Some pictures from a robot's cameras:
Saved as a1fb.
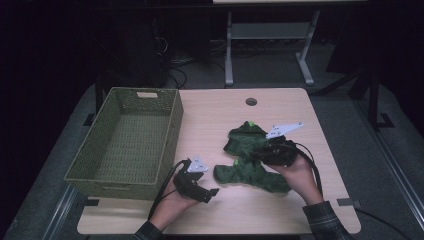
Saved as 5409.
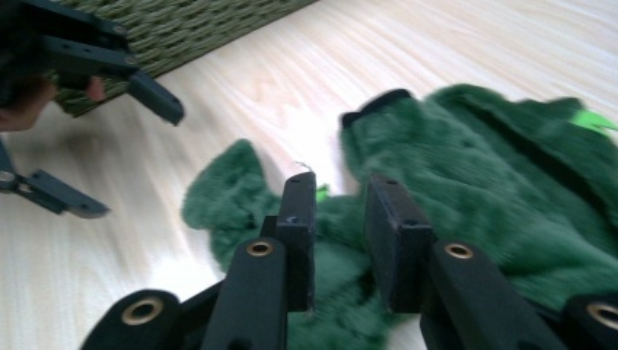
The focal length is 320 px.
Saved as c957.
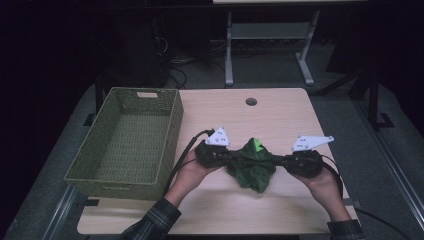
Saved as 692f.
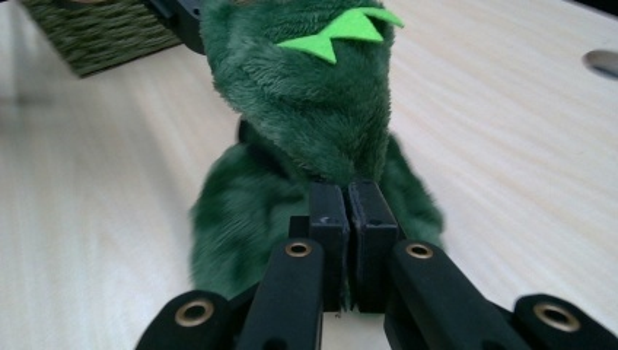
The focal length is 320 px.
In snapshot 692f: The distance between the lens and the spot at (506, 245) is 7.8 inches.
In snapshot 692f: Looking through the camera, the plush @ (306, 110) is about 3.7 inches away.
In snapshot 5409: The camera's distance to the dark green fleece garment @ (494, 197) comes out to 6.1 inches.
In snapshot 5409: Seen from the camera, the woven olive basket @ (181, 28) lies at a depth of 11.2 inches.
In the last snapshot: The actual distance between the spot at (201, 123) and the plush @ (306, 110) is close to 8.0 inches.
